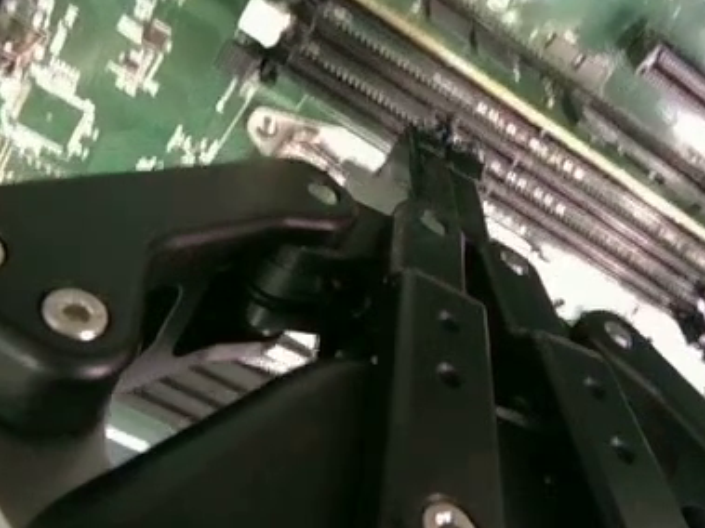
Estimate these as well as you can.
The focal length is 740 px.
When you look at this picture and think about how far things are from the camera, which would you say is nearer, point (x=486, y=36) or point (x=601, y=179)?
Point (x=486, y=36)
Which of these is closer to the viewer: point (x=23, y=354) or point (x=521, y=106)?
Point (x=23, y=354)
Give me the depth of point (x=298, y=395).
~3.2 in
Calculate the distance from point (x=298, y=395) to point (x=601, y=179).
~4.9 in
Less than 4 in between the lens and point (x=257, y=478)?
Yes
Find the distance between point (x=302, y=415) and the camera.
~3.1 in
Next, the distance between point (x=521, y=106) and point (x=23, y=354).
~4.2 in
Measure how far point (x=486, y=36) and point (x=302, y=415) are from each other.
~4.1 in
